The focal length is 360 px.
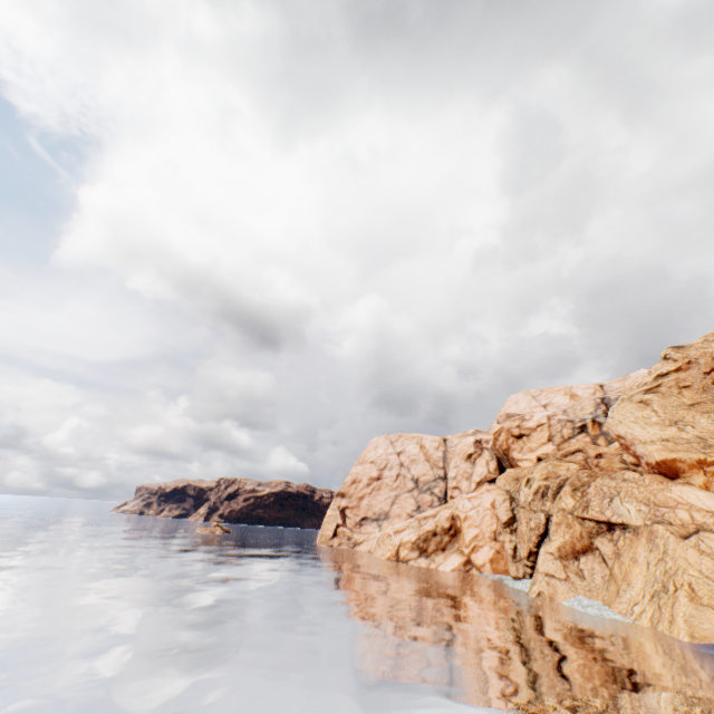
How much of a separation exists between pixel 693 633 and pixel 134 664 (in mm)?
36501

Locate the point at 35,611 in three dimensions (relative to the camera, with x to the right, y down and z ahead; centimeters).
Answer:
(-1983, 1571, 2200)

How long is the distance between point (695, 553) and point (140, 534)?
272 ft

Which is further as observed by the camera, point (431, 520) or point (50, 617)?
point (431, 520)

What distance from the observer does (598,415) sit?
6069 centimetres

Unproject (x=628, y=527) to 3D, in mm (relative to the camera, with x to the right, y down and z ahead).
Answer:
(28702, 17975, 37719)

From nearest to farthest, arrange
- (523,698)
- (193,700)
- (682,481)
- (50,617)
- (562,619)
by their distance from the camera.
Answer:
(193,700) < (523,698) < (50,617) < (562,619) < (682,481)

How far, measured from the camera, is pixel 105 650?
17312mm

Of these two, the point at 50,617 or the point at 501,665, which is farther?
the point at 50,617

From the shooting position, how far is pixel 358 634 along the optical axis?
22.1 metres

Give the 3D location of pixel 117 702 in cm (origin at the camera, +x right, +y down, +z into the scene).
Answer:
(-871, 1257, 1300)

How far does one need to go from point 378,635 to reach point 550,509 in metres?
30.3

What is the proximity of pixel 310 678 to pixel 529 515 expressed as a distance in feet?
123

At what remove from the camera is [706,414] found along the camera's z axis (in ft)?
130

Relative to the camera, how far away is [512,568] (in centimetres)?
4469

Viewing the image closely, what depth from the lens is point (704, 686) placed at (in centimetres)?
1803

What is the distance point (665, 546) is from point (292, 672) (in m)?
35.5

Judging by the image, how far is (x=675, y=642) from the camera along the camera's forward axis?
25078 mm

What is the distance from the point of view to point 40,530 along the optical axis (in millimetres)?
64562

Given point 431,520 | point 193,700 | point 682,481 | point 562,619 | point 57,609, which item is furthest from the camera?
point 431,520

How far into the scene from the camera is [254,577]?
3706 cm

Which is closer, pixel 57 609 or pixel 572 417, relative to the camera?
pixel 57 609

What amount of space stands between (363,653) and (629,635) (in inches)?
826
